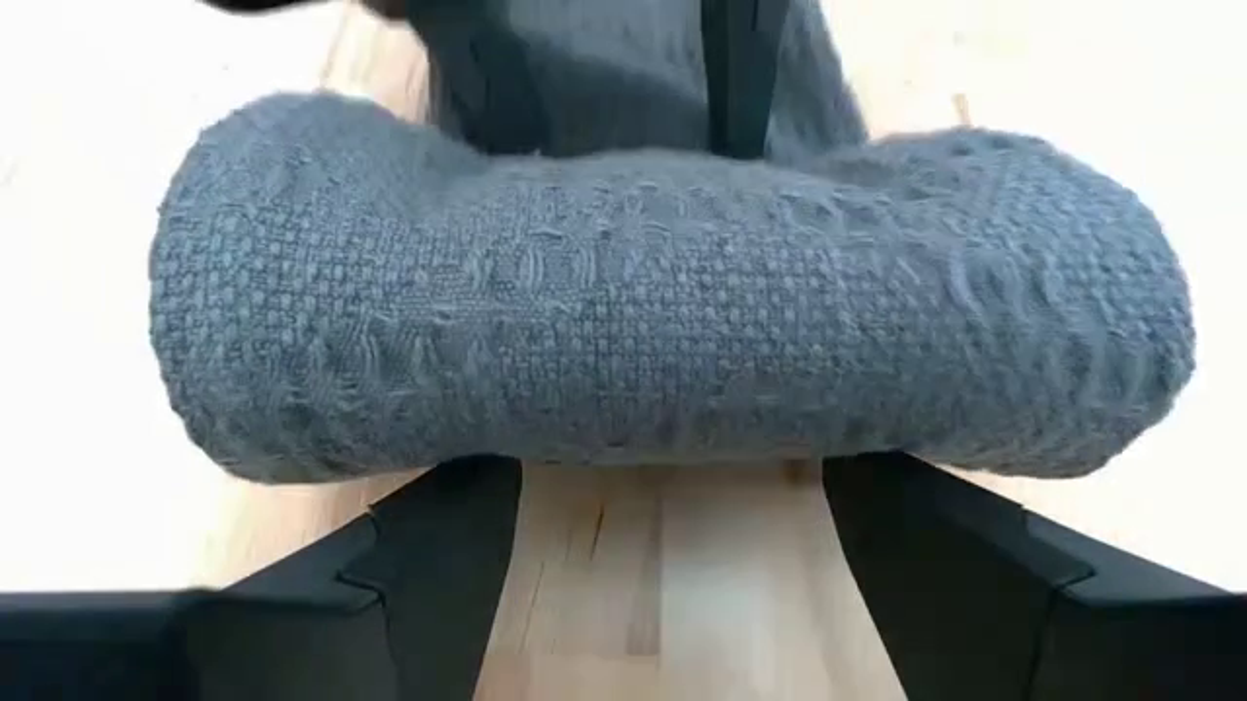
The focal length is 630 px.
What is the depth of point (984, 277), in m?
0.068
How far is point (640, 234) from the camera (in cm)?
7.0
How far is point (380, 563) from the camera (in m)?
0.061
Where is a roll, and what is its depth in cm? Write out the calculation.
Pixel: (663, 293)
Edge pixels: (151, 289), (1187, 289)
Size in pixels = 1187 − 151 = 1036 px
True size ≈ 11.2 cm
Distance from the camera = focal length × true size ÷ size in pixels = 630 × 11.2 ÷ 1036 = 6.8 cm
